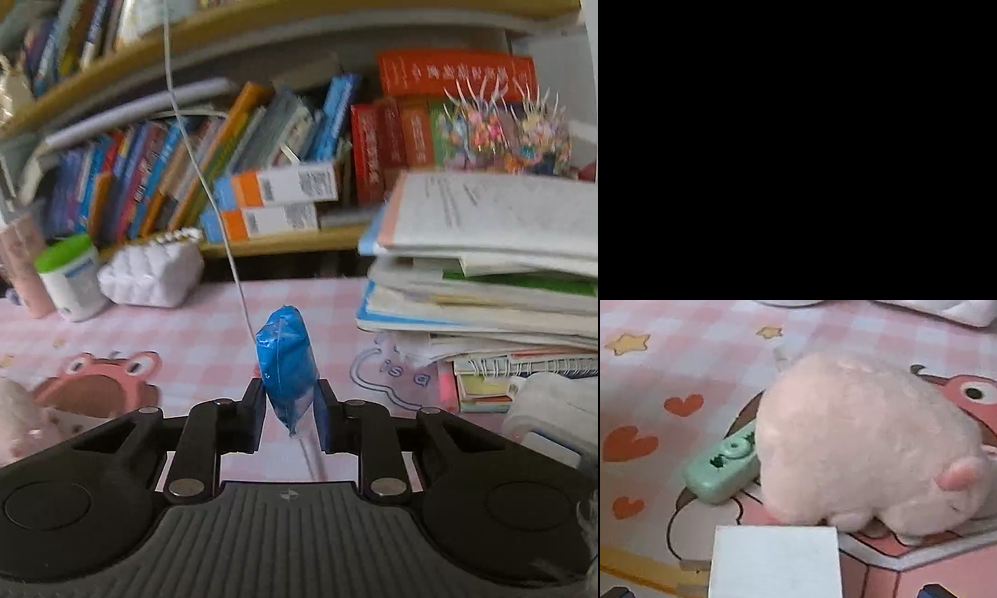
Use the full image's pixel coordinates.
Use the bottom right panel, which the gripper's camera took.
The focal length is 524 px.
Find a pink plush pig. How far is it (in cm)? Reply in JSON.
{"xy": [872, 447], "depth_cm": 21.0}
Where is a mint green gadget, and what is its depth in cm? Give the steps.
Position in the image: (724, 464)
Edges: (714, 445), (742, 490)
Span in the image = sqrt((742 - 714)^2 + (490 - 445)^2) = 53 px
True span: about 2.8 cm
Depth = focal length * true span / span in the image = 524 * 2.8 / 53 = 27.7 cm
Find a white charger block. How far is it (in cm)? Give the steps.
Position in the image: (775, 591)
Edges: (709, 582), (841, 582)
Span in the image = 841 - 709 = 132 px
True span: about 5.1 cm
Depth = focal length * true span / span in the image = 524 * 5.1 / 132 = 20.2 cm
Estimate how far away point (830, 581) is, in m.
0.20
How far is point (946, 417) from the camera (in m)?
0.21
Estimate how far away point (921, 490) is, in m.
0.21
